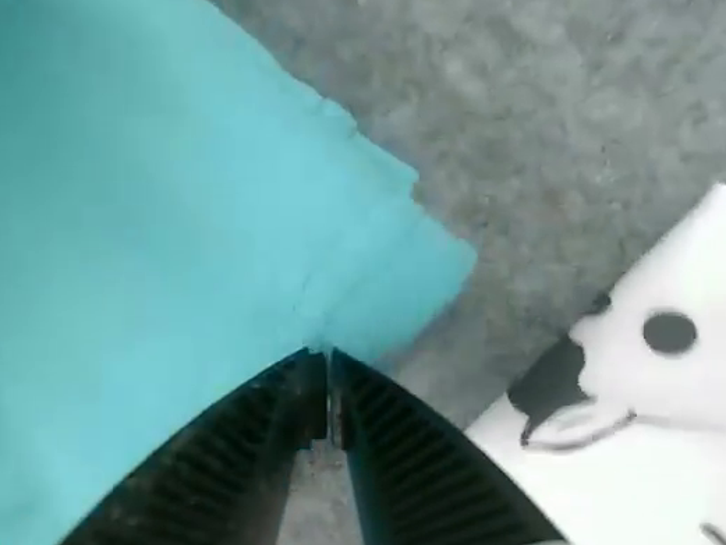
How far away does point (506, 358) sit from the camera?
0.517 ft

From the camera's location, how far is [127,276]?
15.0cm

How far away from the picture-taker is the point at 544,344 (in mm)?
156

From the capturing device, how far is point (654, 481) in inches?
6.27

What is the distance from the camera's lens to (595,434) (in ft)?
0.500

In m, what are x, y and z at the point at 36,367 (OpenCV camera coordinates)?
(-0.081, 0.024, 0.158)

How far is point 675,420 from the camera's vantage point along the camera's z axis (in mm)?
146

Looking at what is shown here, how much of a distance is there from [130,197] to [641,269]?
0.369 ft

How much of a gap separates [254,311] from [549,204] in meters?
0.071

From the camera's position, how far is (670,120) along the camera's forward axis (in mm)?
133

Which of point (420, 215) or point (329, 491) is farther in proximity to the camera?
point (329, 491)

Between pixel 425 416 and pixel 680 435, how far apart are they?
0.077 metres

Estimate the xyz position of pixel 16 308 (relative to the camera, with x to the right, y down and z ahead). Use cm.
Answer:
(-8.4, 0.9, 15.4)

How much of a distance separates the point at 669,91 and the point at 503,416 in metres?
0.079

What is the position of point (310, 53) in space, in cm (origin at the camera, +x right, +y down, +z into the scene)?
(-1.1, -4.4, 12.8)

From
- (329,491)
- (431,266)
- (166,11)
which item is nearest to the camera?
(166,11)

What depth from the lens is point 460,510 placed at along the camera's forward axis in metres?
0.090

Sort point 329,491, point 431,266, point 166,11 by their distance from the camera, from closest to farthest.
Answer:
1. point 166,11
2. point 431,266
3. point 329,491

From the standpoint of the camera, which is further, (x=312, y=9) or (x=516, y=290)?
(x=516, y=290)

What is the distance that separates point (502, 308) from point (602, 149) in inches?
1.66

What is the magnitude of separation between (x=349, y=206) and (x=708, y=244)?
7.5 centimetres

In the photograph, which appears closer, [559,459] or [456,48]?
[456,48]

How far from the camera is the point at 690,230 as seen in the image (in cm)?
13.0
